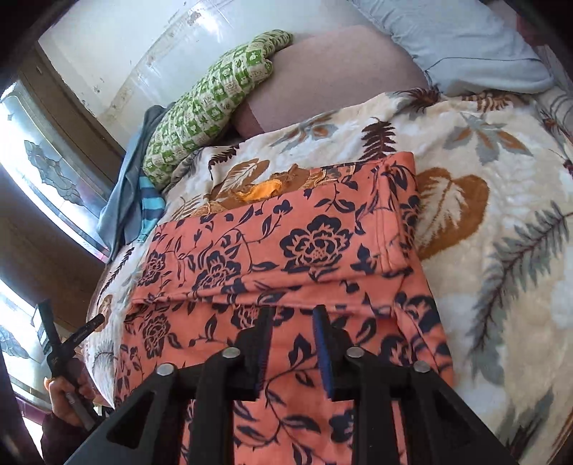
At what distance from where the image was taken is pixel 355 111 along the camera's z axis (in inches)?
13.81

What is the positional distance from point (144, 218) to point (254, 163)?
1.273ft

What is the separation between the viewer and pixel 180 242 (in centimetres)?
32.7

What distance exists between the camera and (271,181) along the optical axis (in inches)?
13.07

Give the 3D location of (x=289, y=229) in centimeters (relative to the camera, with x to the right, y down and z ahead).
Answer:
(-0.1, -2.4, 23.8)

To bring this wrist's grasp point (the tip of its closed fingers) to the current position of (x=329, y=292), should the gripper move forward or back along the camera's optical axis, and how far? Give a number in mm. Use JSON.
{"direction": "forward", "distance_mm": 56}

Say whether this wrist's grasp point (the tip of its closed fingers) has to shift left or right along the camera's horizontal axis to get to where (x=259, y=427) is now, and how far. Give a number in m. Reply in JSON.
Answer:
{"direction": "left", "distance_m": 0.025}

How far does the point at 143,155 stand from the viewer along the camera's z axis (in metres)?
0.550

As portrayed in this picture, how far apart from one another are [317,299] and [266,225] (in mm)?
116

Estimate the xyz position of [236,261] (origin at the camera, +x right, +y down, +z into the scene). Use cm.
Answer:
(-6.2, 1.0, 24.9)

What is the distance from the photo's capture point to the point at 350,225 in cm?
20.2

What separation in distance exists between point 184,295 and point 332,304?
197mm

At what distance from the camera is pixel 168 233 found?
0.358m

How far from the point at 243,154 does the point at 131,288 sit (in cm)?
40.4

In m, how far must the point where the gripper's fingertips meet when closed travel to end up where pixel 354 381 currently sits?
0.067

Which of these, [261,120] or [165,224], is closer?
[165,224]

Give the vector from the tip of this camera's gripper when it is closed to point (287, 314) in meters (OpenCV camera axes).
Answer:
(-0.004, 0.023, 0.073)

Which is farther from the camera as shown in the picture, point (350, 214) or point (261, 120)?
point (261, 120)

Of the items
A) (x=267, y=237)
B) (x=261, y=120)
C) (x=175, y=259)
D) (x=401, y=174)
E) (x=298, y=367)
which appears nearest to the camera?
(x=298, y=367)

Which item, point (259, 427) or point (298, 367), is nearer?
point (259, 427)

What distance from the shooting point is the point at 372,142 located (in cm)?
29.6

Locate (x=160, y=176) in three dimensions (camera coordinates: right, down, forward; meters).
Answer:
(-0.400, -0.235, 0.565)

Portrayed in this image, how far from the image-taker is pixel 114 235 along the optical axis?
1.839 ft

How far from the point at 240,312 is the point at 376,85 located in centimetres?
52.5

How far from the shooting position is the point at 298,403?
131mm

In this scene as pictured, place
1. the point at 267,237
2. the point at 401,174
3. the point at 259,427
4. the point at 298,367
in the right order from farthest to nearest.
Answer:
1. the point at 267,237
2. the point at 401,174
3. the point at 298,367
4. the point at 259,427

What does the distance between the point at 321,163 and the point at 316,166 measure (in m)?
0.010
